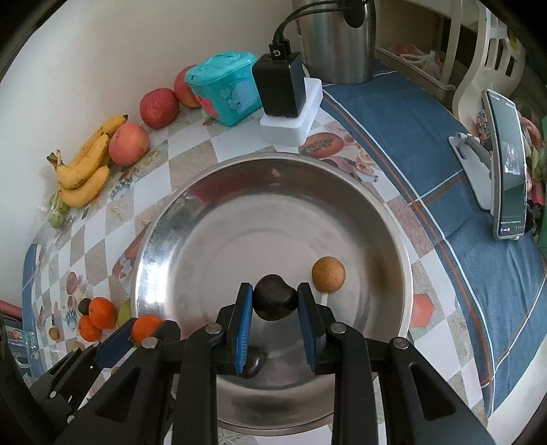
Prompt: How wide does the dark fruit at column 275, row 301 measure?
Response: 2.6 cm

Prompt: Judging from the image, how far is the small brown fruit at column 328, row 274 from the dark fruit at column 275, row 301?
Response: 5.4 cm

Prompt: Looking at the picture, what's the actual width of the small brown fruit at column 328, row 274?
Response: 2.6 cm

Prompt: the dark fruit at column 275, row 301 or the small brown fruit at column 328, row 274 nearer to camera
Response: the dark fruit

